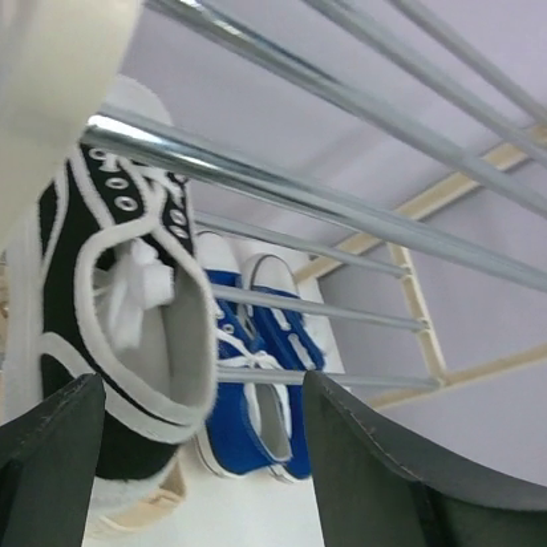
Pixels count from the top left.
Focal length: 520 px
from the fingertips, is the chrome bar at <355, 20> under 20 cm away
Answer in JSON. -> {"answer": false}
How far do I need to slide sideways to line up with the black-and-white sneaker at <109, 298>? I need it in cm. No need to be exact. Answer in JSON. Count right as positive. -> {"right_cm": -3}
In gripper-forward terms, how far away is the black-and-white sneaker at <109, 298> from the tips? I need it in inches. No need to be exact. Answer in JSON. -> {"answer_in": 2}
